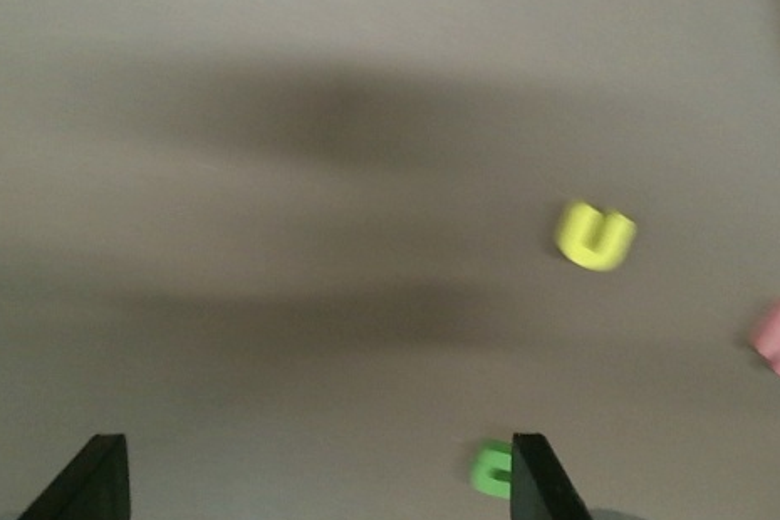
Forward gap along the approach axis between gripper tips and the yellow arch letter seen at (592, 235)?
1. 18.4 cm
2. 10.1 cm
2.
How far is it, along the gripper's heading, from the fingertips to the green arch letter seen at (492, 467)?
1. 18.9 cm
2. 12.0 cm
2.
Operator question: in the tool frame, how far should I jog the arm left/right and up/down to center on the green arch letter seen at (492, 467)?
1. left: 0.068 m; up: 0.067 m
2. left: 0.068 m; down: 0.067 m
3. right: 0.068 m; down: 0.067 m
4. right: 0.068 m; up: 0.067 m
3.
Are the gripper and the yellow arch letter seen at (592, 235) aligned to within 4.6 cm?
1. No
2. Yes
1.
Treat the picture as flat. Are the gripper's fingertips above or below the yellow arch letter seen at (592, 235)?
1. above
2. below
2.
